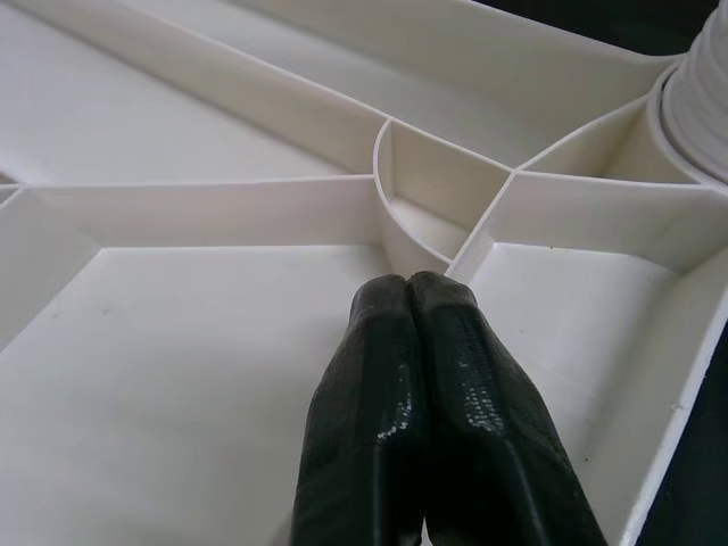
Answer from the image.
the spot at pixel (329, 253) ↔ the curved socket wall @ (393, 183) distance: 32 mm
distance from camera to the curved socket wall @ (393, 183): 155 mm
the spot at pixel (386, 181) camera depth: 152 mm
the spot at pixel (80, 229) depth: 156 mm
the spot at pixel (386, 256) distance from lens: 149 mm
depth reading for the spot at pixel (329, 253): 155 mm
